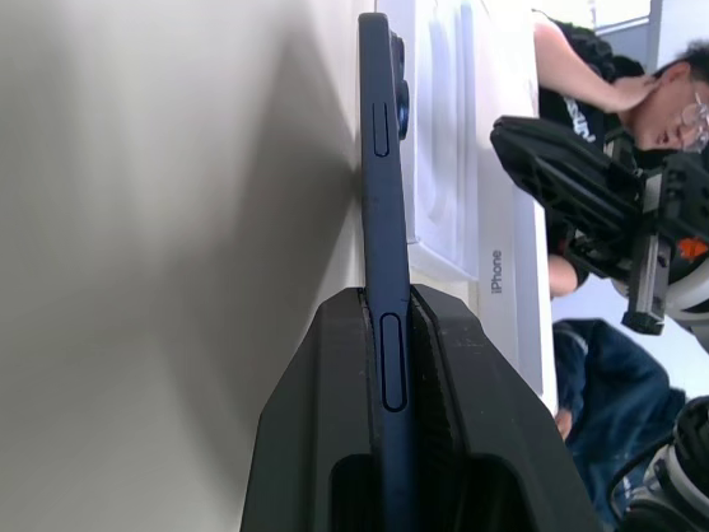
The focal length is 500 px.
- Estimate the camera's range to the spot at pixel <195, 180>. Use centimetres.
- About 11.6 cm.
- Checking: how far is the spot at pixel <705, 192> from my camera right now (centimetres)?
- About 21.4 cm.
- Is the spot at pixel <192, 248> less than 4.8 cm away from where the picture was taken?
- No.
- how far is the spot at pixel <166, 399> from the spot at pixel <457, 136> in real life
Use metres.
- About 0.235 m.
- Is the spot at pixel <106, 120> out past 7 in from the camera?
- No.
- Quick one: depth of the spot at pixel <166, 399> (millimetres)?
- About 105 mm.
